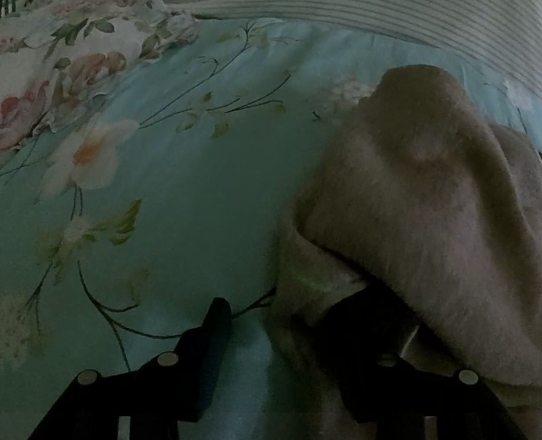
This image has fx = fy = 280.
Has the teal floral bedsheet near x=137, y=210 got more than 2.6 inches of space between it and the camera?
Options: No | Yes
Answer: Yes
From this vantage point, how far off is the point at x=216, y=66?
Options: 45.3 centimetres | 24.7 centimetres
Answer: 24.7 centimetres
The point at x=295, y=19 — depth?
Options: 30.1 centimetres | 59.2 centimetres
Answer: 30.1 centimetres
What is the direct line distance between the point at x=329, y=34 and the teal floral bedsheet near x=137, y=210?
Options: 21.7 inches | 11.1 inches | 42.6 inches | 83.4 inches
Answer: 11.1 inches
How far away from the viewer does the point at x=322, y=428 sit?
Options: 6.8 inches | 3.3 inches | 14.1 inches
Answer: 3.3 inches
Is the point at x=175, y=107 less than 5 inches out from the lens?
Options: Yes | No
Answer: No
